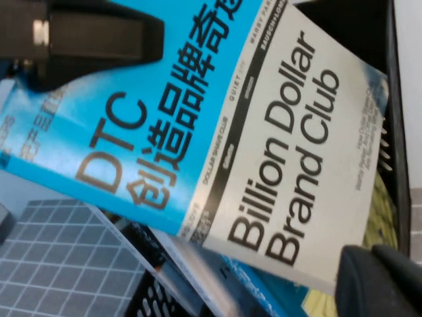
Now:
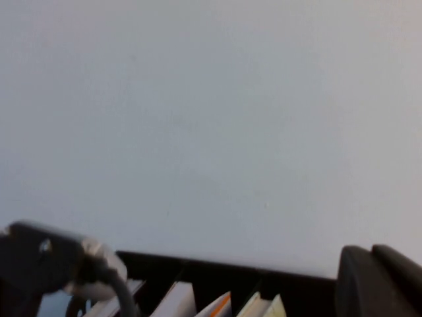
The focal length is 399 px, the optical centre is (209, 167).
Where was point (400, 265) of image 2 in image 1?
on the gripper
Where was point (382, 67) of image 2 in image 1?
out of view
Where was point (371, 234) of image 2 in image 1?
out of view
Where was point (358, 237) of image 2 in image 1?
out of view
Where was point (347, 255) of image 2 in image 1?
on the gripper
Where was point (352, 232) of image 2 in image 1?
out of view
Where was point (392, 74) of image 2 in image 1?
out of view
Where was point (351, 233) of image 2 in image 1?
out of view
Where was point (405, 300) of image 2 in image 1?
on the gripper
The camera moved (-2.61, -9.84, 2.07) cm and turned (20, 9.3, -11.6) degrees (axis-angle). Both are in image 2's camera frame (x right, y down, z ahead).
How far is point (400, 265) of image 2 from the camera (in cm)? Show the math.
Match in image 1: it moves with the camera, so can't triangulate
Depth ≈ 10.0 cm
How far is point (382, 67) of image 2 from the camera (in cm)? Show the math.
Match in image 1: out of view, so can't triangulate
Depth ≈ 33.2 cm
